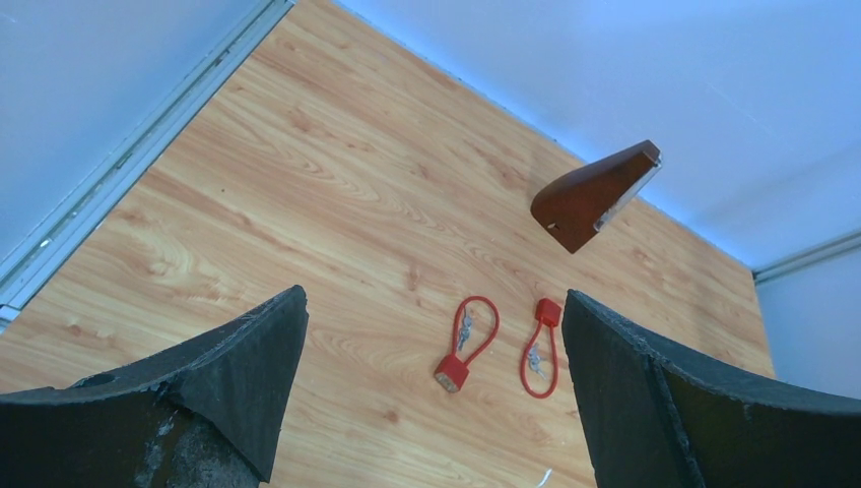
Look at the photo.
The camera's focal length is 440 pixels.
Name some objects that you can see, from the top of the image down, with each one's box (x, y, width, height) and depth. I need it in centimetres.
- red cable lock: [435, 296, 65, 96]; 51.1 cm
- red cable lock: [520, 298, 41, 102]; 63.3 cm

